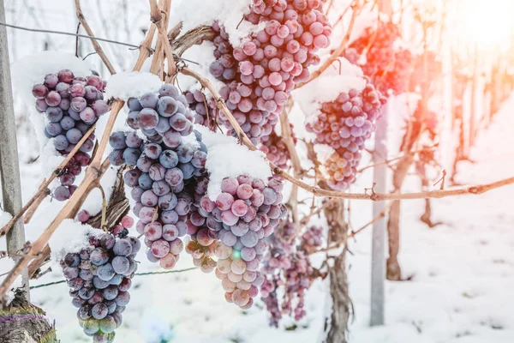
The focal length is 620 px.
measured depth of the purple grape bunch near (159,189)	0.464 m
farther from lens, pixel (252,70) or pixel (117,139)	pixel (252,70)
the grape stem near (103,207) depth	0.490 m
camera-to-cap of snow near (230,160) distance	0.482 m
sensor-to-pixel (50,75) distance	0.548 m
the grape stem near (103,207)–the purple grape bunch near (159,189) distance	0.057 m
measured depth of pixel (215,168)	0.480 m
